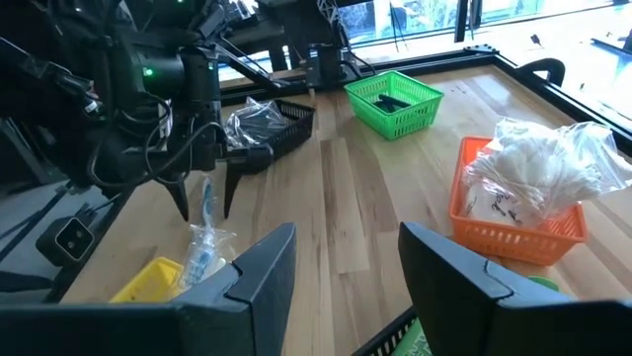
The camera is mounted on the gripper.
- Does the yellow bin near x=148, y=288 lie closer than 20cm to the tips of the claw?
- No.
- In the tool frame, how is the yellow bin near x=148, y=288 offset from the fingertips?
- Left: 18.1cm / down: 15.4cm / forward: 15.5cm.
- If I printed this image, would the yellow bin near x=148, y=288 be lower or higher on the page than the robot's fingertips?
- Lower.
